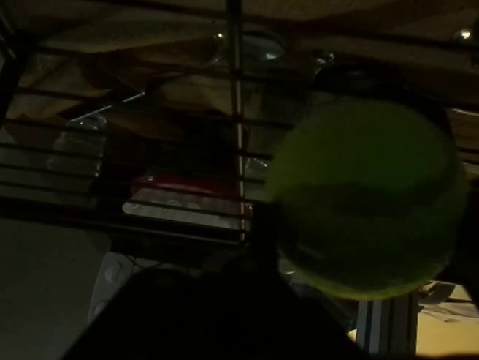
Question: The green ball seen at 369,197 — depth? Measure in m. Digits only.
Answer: 0.151

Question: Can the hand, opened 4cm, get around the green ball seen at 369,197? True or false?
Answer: false

